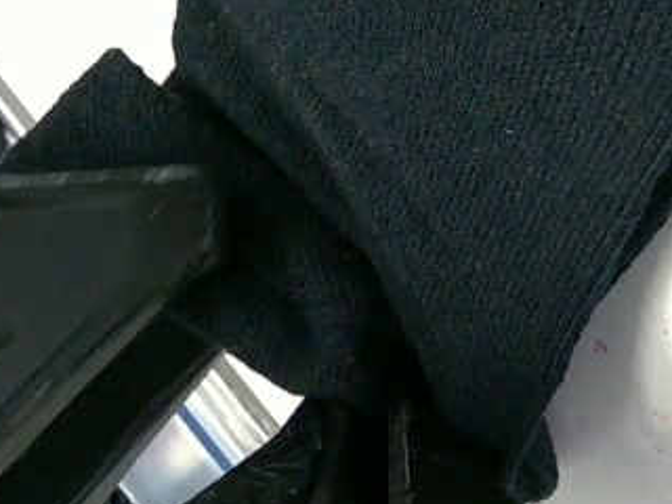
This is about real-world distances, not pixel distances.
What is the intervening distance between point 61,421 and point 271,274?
0.06 metres

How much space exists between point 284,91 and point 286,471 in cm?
5.5

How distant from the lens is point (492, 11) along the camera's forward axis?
0.280 ft

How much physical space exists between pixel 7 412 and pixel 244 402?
0.16 meters

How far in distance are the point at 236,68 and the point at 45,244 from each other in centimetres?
3.8

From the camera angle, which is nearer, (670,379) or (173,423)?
(670,379)

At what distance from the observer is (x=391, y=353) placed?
13.0 centimetres

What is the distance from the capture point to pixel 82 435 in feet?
0.52

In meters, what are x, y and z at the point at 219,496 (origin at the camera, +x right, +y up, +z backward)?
(-0.012, -0.026, -0.087)

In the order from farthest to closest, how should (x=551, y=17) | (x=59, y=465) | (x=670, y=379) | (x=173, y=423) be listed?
(x=173, y=423)
(x=59, y=465)
(x=670, y=379)
(x=551, y=17)

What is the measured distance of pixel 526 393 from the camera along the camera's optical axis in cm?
11.1

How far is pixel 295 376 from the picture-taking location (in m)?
0.14

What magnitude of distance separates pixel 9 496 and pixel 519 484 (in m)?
0.10

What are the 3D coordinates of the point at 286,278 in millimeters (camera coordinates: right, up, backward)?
(-8, -4, -135)

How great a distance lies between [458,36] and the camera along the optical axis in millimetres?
90

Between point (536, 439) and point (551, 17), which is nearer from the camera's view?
point (551, 17)

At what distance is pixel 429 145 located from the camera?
0.10 m

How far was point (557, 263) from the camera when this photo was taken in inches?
3.77

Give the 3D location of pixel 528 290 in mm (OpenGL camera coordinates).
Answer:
(24, -5, -101)

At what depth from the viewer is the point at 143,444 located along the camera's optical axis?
0.534 ft

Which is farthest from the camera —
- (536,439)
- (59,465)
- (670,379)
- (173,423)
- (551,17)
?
(173,423)
